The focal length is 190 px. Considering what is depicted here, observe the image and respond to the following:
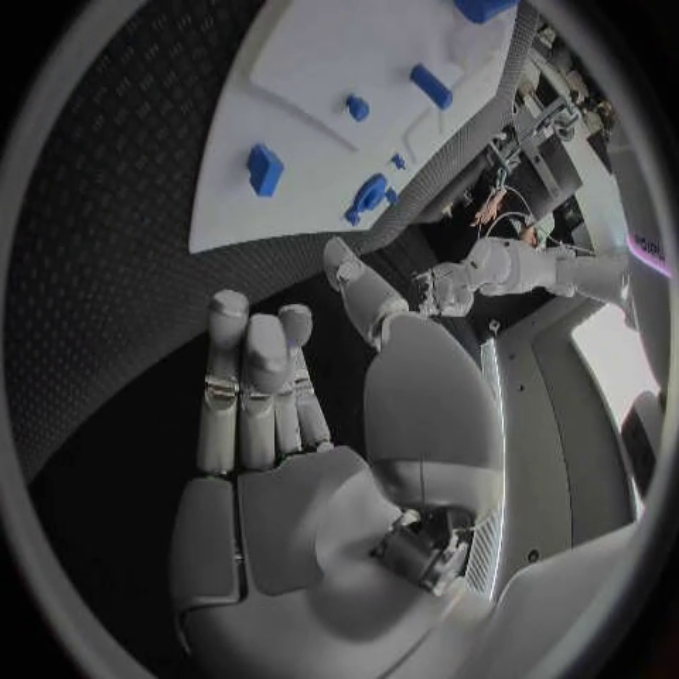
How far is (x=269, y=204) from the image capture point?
0.512ft

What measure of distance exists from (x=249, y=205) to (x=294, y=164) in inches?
1.90

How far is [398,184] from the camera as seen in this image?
317 millimetres

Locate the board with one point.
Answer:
(311, 72)

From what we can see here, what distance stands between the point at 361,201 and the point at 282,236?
127 mm

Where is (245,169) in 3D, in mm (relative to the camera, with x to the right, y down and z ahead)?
(-63, -98, 108)

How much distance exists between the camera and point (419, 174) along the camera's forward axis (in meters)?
0.345

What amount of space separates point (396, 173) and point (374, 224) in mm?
166

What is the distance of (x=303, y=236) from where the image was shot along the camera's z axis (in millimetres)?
257

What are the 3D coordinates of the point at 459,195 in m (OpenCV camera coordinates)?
(1.044, -0.957, 1.219)

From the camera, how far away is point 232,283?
0.217 metres

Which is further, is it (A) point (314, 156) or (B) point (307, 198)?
(B) point (307, 198)

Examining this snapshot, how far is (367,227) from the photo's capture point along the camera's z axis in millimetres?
409

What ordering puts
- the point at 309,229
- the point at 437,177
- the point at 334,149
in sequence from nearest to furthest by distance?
the point at 334,149, the point at 309,229, the point at 437,177

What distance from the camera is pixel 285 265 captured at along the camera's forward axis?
0.289m

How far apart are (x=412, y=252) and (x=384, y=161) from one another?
6.883 ft

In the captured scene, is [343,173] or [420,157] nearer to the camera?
[343,173]

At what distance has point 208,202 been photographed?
10.7 centimetres
